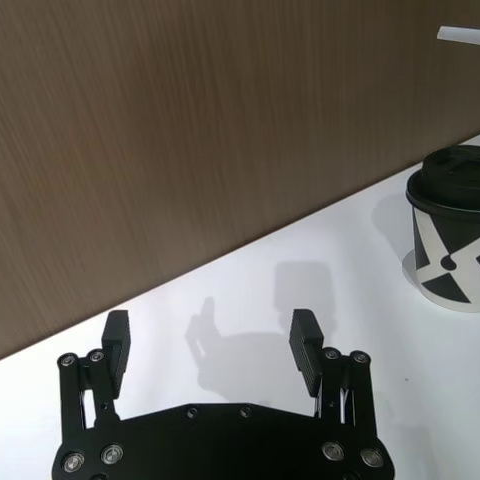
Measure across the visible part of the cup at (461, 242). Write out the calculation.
Physical size ~ 12.2 cm
Endpoints: (461, 146), (461, 310)
Size in pixels = 310 - 146 = 164 px
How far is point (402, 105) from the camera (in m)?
0.48
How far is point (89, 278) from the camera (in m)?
0.38
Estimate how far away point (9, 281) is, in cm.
34.2
